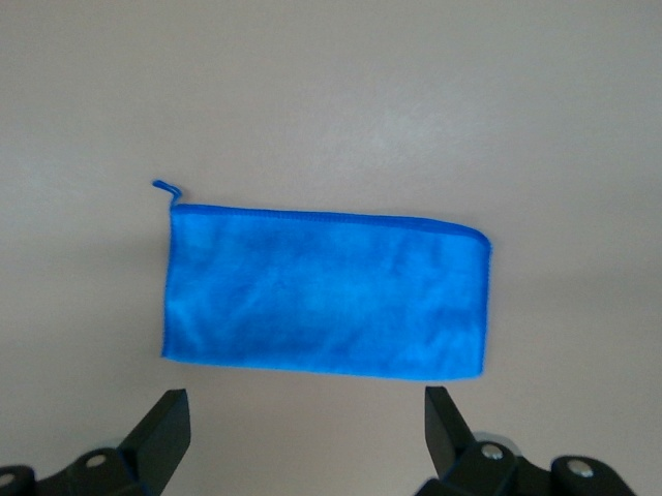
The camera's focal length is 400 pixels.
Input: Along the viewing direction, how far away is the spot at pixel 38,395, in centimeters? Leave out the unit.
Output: 37.7
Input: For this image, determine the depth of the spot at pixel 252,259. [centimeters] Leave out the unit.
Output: 36.0
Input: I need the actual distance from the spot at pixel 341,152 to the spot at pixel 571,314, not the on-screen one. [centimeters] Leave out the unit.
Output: 25.8
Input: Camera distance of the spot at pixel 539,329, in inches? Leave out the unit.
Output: 14.5
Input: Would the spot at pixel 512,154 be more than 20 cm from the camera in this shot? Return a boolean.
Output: True
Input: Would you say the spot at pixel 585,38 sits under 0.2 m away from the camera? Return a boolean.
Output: False
